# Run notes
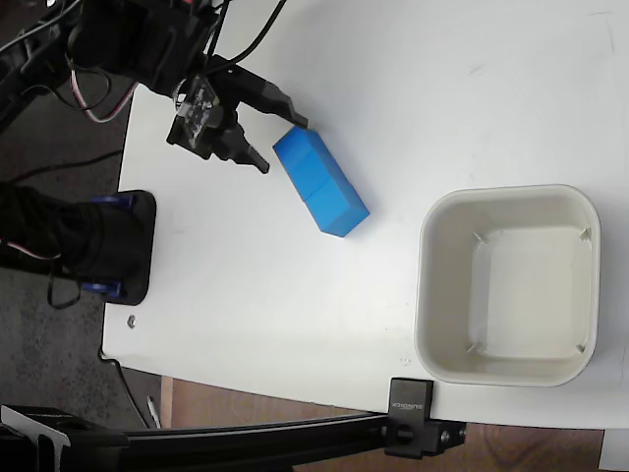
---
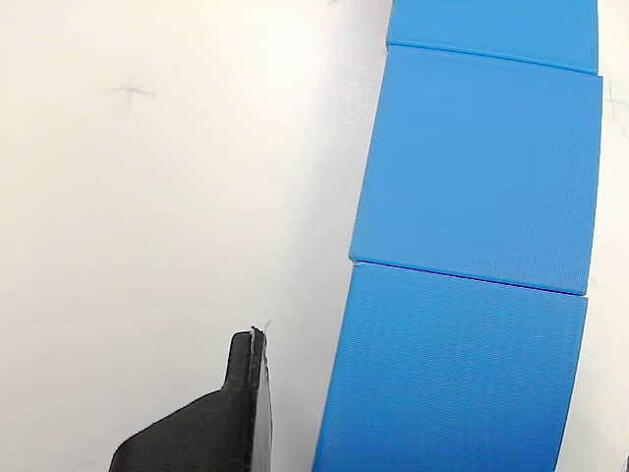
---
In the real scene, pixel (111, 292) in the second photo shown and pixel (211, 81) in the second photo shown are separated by 7.6 cm, point to point.
